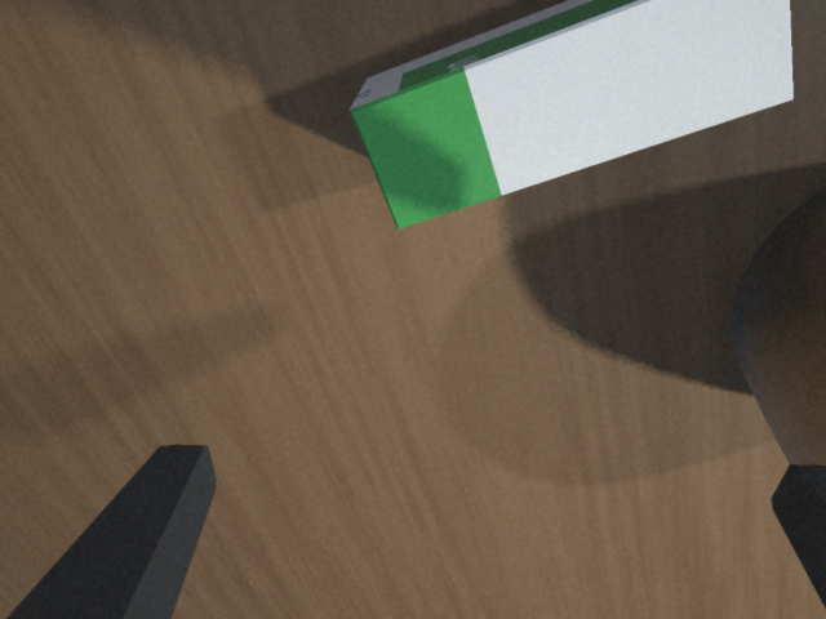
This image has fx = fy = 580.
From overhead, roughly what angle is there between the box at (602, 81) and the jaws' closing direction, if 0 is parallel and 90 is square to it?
~21°
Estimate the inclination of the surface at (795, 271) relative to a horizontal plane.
~82°
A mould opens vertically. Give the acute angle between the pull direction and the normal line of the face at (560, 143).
~0°
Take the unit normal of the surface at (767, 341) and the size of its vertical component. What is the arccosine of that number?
~83°
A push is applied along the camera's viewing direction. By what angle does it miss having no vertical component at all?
~60°
